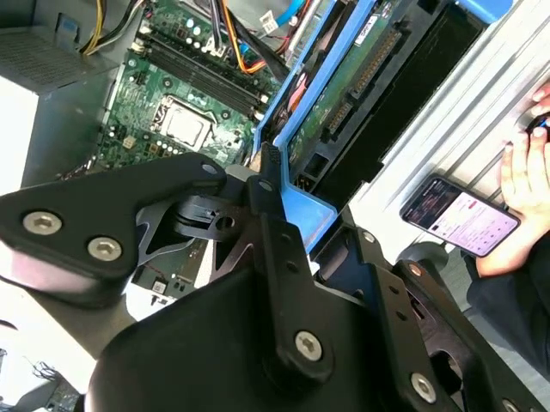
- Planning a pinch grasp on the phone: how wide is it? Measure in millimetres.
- Roughly 80 mm.
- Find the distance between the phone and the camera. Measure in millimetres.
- Roughly 469 mm.
